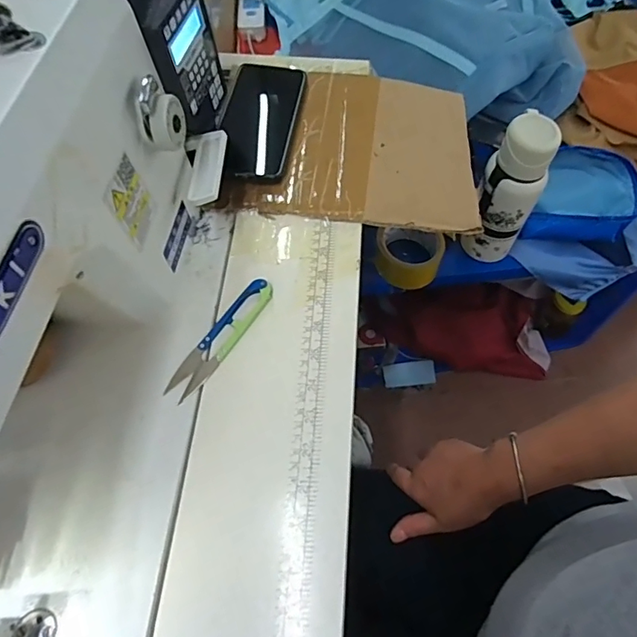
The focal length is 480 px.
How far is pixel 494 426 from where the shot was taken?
1.084 m

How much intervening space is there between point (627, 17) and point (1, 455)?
46.96 inches

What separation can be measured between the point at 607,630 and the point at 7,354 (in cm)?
30.9

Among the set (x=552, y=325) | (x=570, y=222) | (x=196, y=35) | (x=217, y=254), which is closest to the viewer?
(x=196, y=35)

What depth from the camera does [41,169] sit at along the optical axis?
26.0 cm

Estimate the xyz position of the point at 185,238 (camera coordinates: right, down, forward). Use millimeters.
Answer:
(-119, -74, 456)

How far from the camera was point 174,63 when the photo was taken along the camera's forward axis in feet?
1.200

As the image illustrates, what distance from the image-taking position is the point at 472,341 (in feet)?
3.526

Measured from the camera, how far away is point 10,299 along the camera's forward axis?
0.246m

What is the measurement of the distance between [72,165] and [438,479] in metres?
0.400

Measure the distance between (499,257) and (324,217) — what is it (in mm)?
338

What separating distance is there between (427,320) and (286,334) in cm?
71.1

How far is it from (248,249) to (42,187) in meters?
0.209

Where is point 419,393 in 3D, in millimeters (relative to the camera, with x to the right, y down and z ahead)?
(245, 177, 1126)

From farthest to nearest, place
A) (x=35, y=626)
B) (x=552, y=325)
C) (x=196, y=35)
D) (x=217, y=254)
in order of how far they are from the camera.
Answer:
(x=552, y=325)
(x=217, y=254)
(x=196, y=35)
(x=35, y=626)

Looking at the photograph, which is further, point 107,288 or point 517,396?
point 517,396

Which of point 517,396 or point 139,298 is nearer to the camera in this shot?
point 139,298

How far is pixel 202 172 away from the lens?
41.2 cm

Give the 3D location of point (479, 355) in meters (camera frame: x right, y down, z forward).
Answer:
(0.377, 0.086, 1.082)

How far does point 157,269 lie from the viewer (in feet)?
1.330

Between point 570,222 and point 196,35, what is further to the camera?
point 570,222

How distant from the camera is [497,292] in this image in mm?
1052

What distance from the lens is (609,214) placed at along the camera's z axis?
0.666 metres
